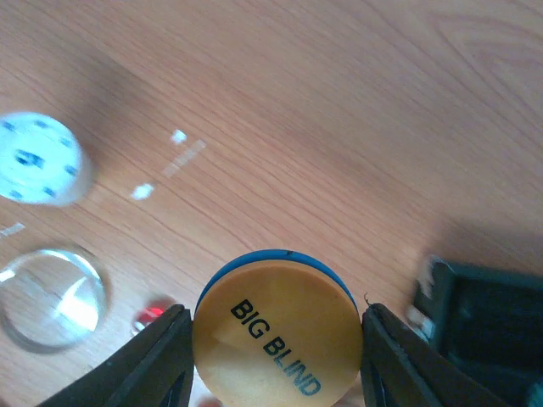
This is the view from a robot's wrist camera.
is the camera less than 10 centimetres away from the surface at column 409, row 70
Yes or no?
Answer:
no
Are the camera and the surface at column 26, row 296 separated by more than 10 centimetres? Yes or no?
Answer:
yes
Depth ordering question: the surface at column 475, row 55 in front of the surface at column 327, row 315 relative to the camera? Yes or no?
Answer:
no
